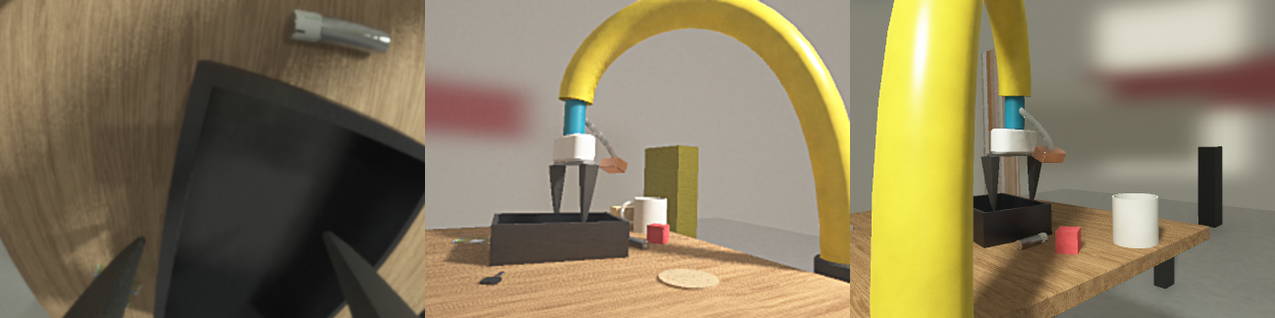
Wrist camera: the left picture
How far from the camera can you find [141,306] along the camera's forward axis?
0.253 metres

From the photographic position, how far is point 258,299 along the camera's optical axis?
23.1 centimetres

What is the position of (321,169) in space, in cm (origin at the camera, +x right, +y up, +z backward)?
(8.0, -0.7, -16.4)

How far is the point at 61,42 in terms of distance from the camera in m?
0.136

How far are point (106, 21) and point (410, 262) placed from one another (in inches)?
16.12

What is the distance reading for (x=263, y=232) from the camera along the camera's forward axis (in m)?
0.190

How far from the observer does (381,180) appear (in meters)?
0.144

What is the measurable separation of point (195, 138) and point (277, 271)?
178mm

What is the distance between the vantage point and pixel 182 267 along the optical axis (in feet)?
0.693

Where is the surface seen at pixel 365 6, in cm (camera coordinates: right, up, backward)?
(10.1, 10.6, -11.6)

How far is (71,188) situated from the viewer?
0.185 meters

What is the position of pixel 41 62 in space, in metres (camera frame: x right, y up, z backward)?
(-0.133, 0.073, -0.142)

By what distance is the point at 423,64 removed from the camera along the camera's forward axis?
0.126 metres

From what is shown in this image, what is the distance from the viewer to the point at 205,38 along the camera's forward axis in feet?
0.444

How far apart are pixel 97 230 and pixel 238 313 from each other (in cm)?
16.5

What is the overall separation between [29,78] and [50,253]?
0.196m
